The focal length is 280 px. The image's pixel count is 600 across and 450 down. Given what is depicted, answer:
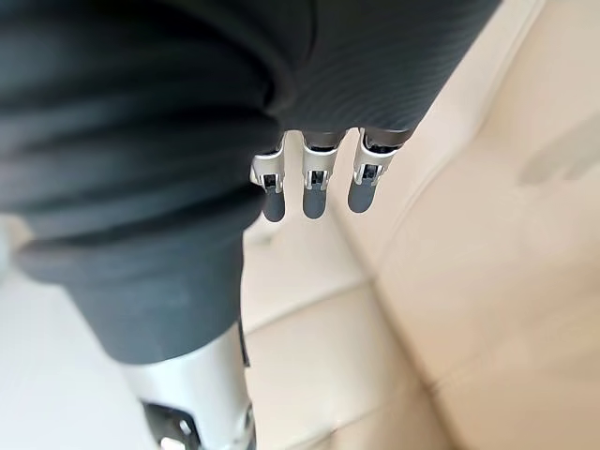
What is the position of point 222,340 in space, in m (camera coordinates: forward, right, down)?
(0.067, -0.017, 0.025)

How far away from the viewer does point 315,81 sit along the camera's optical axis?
61 millimetres

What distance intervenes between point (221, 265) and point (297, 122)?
39 mm

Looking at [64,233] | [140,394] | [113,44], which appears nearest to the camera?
[113,44]

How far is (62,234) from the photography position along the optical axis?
5.3 centimetres

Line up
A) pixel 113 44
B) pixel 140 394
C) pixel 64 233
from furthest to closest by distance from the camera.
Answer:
1. pixel 140 394
2. pixel 64 233
3. pixel 113 44

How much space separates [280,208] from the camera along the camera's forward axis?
0.171m

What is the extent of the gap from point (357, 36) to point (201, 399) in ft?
0.280

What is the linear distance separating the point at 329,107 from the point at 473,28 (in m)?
0.032

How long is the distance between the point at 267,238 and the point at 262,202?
0.682 meters

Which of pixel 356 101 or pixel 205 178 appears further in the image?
pixel 356 101

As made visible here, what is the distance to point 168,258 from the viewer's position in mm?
50

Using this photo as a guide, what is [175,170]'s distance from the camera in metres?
0.042

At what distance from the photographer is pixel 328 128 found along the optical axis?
79 millimetres

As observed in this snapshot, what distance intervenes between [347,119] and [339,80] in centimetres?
1.5

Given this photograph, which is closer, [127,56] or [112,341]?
[127,56]

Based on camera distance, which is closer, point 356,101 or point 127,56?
point 127,56

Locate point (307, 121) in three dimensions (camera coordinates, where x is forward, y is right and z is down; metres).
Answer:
(0.071, 0.004, -0.029)

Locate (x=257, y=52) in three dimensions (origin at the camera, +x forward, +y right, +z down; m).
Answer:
(0.042, -0.005, -0.028)

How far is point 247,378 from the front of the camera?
1.928ft

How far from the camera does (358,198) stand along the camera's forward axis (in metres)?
0.190

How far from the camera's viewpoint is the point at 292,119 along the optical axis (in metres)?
0.066
